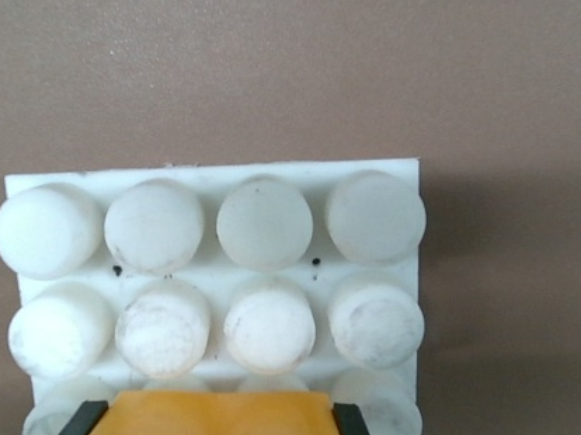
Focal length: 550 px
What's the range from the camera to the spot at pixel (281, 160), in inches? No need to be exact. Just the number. 7
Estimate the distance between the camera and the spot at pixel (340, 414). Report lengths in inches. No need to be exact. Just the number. 6
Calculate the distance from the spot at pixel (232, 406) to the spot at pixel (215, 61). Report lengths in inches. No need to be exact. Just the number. 4
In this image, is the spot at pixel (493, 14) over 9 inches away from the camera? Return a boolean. False
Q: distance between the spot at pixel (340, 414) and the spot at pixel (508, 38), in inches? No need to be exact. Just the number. 5
